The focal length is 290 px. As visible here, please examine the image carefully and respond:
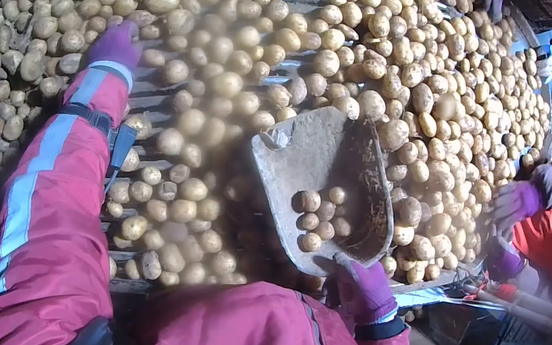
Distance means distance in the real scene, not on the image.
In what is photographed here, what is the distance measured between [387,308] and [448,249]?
0.277m

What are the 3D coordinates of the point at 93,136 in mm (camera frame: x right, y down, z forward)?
(-217, -47, 297)

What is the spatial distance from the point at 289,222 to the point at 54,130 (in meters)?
0.347

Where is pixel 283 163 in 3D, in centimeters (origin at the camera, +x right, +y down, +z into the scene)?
(1.2, -1.2, 42.6)

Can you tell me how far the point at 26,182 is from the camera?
0.641 ft

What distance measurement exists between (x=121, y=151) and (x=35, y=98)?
0.988ft

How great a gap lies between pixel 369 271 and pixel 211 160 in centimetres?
31.0

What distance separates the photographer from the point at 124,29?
39.4 centimetres

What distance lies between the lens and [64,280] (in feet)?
0.538

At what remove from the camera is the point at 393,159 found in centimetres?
47.4

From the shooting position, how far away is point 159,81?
1.592 feet

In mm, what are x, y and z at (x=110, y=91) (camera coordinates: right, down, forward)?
(-226, -119, 346)

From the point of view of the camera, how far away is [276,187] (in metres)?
0.427

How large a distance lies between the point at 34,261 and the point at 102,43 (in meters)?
0.366

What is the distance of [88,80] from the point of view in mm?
317

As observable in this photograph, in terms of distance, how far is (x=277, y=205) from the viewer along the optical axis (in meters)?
0.427

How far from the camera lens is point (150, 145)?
0.495 metres
